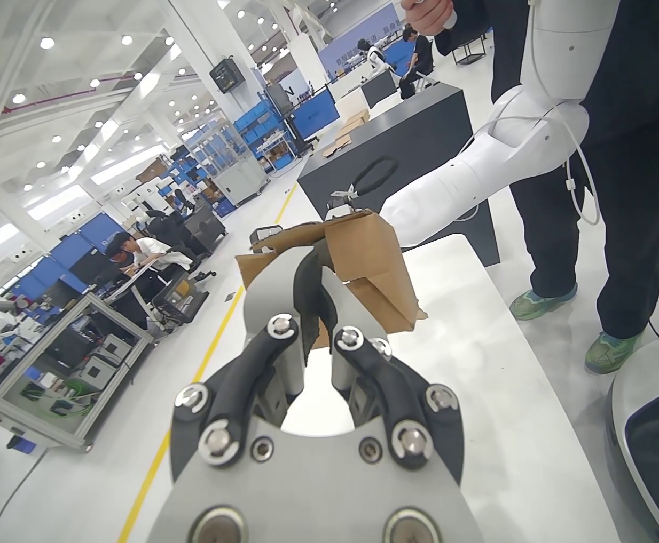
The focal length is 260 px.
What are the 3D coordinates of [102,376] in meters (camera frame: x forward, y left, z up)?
(2.257, 2.179, -1.015)

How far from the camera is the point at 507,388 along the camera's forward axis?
1.320 feet

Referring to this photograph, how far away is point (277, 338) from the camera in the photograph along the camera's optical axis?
0.265 ft

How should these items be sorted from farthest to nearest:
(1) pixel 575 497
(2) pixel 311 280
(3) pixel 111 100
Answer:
(3) pixel 111 100 → (1) pixel 575 497 → (2) pixel 311 280

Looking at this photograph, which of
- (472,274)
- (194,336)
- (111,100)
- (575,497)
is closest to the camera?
(575,497)

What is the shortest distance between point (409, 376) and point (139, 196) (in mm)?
4790

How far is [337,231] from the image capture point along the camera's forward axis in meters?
0.157

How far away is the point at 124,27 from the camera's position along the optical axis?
13.023 ft

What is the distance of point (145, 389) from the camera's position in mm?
2247

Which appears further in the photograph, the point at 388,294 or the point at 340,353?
the point at 388,294

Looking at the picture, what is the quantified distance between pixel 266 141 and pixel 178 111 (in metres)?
2.668

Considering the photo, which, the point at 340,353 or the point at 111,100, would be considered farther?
the point at 111,100

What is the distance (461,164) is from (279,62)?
7431 mm

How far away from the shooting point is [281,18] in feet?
17.658

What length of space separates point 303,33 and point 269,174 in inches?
131.81

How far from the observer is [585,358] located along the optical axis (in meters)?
0.897

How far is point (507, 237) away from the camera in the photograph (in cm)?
149.7

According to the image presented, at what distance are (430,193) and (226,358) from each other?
2012 mm

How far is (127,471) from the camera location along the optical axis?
1.596 meters

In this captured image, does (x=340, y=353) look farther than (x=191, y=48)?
No

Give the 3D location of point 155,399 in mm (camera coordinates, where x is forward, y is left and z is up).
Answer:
(2040, 1472, -1089)

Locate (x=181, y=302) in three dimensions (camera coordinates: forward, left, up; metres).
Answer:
(2.776, 1.667, -0.351)

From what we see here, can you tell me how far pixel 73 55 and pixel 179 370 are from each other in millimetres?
5999
